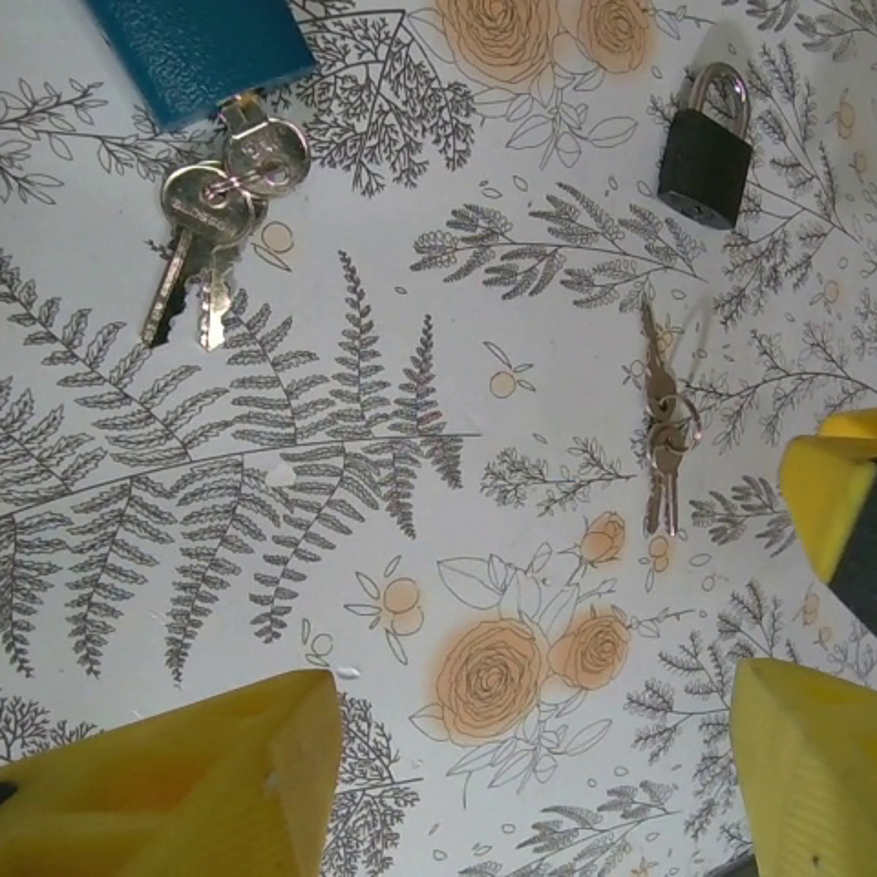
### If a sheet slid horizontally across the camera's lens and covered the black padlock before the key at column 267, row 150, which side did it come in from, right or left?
right

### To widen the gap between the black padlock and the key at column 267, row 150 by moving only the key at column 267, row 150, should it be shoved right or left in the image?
left

